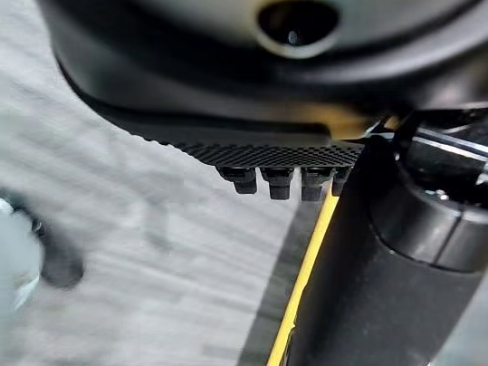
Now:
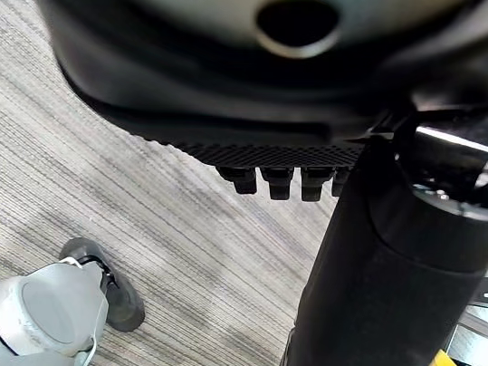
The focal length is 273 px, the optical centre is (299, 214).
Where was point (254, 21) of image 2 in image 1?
on the gripper
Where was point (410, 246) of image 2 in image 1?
on the gripper
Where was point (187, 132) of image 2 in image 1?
on the gripper
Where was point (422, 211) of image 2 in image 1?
on the gripper
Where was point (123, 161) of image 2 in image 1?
hidden
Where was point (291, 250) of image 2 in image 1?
hidden
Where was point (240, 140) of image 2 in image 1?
on the gripper
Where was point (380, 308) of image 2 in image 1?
on the gripper
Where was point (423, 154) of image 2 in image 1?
on the gripper
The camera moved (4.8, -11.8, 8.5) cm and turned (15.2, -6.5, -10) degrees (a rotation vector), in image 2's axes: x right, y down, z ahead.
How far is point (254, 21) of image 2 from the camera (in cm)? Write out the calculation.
Same point in image 1: it moves with the camera, so can't triangulate
Depth ≈ 4.2 cm
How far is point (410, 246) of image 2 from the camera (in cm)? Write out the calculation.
Same point in image 1: it moves with the camera, so can't triangulate
Depth ≈ 5.8 cm
